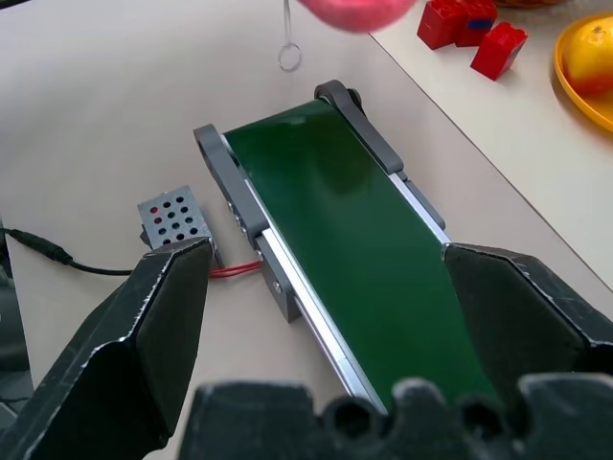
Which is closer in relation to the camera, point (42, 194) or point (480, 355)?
point (480, 355)

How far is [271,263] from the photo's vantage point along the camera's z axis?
211 mm

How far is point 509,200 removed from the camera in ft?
1.036

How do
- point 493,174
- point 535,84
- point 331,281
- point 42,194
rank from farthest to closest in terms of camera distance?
point 535,84, point 493,174, point 42,194, point 331,281

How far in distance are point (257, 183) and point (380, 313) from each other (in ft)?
0.350

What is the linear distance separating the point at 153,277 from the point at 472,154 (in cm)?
33.2

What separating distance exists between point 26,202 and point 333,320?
10.37 inches

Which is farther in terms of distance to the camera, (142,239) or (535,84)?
(535,84)

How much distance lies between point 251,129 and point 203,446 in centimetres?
23.5

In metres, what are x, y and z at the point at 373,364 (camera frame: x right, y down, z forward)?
(0.034, 0.065, 0.185)

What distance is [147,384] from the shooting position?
0.061 m

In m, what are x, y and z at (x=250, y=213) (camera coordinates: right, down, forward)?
(-0.031, -0.011, 0.221)

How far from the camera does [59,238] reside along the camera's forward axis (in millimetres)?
281

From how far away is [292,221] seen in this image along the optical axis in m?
0.223

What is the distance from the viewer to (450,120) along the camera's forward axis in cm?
35.6

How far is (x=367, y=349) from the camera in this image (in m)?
0.189

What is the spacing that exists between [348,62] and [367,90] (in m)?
0.043

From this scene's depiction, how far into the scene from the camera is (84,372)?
0.054 meters

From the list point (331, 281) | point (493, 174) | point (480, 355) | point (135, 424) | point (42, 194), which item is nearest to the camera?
point (135, 424)

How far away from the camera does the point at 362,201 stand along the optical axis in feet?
0.760

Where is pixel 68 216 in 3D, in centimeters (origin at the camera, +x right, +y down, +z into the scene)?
(-18.1, -1.3, 29.0)

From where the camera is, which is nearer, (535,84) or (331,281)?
(331,281)

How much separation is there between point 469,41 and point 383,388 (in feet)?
1.243
